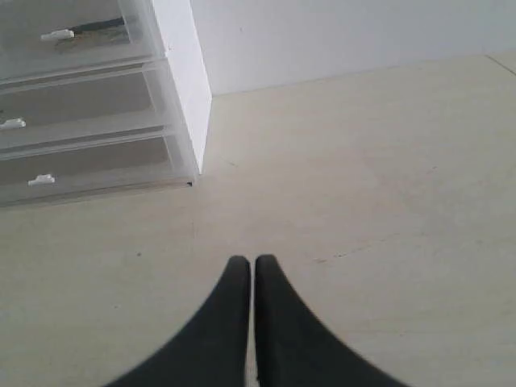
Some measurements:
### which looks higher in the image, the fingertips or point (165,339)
the fingertips

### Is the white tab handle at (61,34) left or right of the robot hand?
left

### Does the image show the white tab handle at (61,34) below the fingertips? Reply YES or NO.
NO

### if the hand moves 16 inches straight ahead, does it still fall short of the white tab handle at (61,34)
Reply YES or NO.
NO

